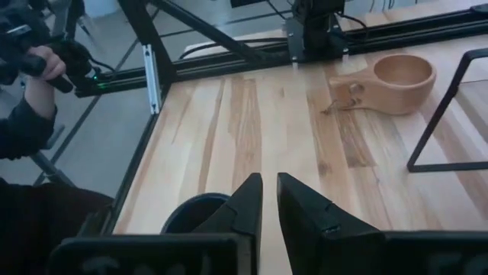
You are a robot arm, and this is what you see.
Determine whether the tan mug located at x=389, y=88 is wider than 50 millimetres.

yes

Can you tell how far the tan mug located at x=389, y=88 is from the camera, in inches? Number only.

14.7

